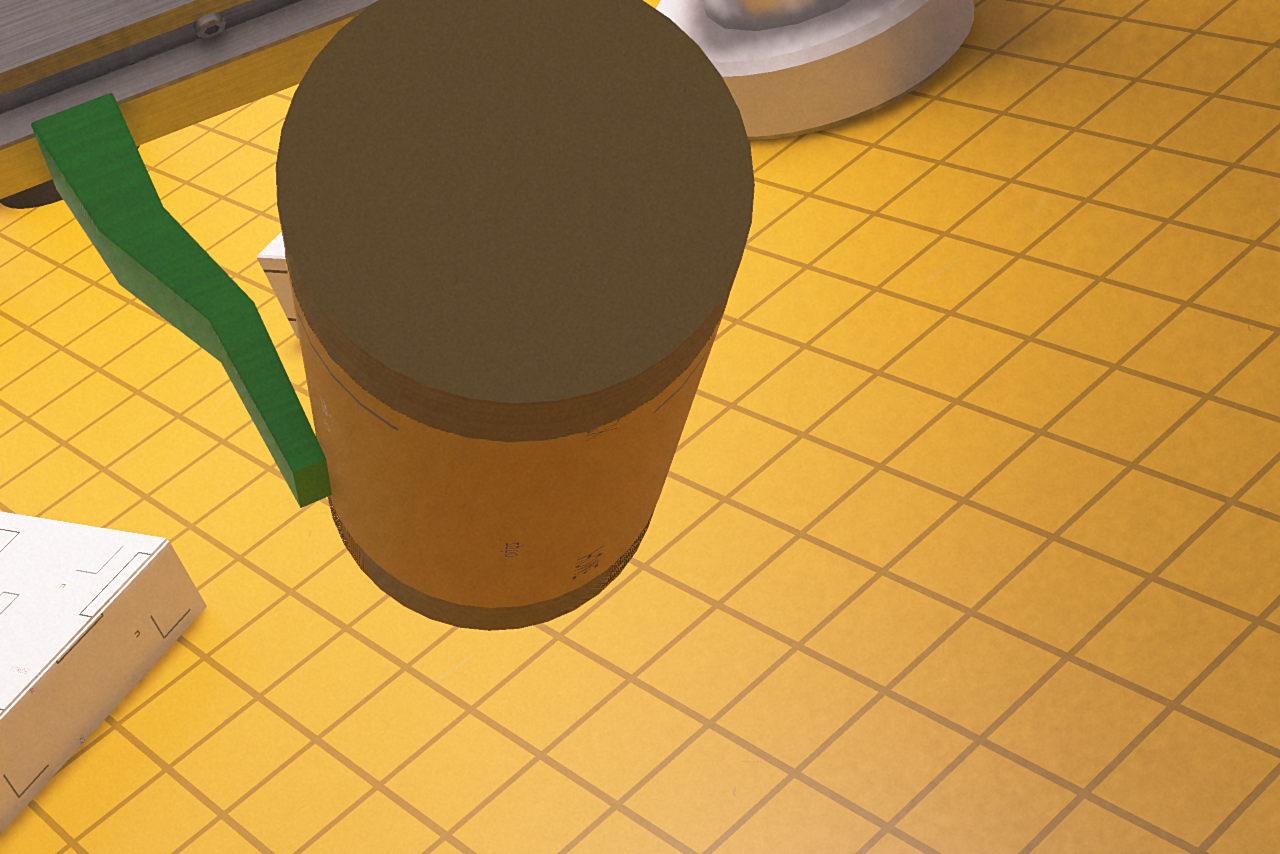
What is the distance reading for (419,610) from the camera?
0.37 m

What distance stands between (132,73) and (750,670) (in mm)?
313

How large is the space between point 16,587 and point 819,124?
13.48 inches

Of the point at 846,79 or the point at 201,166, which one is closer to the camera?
the point at 846,79

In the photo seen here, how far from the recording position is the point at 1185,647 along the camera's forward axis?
56.7 centimetres

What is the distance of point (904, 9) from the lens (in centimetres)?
83.2

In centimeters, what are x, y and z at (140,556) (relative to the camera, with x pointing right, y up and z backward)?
(-16.0, -4.1, -70.6)

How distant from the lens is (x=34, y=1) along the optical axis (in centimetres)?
34.2

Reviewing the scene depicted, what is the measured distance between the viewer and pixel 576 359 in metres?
0.26

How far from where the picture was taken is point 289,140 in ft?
0.86

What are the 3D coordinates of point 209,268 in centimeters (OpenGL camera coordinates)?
(-6.6, 2.4, -33.7)

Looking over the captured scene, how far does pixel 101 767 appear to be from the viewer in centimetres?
67.5

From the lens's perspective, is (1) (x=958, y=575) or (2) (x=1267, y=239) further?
(2) (x=1267, y=239)

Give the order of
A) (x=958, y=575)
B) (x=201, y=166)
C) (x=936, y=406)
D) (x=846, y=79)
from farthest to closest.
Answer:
1. (x=201, y=166)
2. (x=846, y=79)
3. (x=936, y=406)
4. (x=958, y=575)

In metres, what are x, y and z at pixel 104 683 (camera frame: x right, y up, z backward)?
(-0.168, -0.080, -0.693)

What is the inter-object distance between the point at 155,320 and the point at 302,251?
664 mm

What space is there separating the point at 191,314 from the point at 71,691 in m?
0.37

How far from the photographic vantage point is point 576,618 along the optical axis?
2.157 ft

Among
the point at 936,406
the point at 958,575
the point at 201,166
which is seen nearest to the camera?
the point at 958,575

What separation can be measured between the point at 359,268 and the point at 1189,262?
490 mm

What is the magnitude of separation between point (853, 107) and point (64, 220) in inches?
15.25

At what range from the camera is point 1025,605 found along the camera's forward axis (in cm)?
59.9

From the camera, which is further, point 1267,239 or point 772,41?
point 772,41
